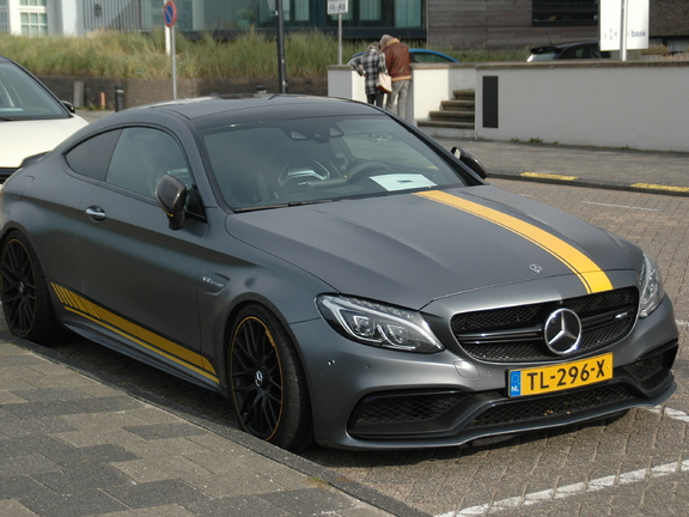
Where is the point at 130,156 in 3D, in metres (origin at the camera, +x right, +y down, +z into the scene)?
(-1.21, -0.58, 5.94)

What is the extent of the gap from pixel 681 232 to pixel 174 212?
6.55 meters

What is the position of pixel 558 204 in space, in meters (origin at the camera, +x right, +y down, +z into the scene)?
(2.53, -0.65, 12.41)

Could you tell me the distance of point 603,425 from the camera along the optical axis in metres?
4.85

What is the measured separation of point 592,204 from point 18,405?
29.0 feet

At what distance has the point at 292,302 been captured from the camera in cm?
436

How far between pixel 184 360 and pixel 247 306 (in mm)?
746

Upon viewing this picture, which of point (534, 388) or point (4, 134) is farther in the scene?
point (4, 134)

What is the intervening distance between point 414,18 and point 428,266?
115 feet

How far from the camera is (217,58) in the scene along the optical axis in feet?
98.5

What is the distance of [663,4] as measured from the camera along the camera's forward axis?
43328 millimetres

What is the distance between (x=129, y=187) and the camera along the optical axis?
580cm

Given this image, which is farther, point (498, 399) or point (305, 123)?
point (305, 123)

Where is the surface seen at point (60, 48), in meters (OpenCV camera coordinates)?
(-8.98, -6.64, 33.08)

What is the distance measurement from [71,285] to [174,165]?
109cm

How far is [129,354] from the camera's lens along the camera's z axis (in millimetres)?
5635

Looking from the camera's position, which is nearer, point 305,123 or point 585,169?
point 305,123

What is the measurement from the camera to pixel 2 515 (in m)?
3.57

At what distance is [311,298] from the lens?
4.31 m

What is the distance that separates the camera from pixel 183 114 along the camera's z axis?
580cm

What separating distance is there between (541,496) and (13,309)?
12.9ft

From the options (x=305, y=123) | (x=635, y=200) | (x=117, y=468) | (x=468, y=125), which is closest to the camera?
(x=117, y=468)

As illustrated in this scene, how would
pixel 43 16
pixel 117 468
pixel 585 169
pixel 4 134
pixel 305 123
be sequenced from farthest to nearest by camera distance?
1. pixel 43 16
2. pixel 585 169
3. pixel 4 134
4. pixel 305 123
5. pixel 117 468
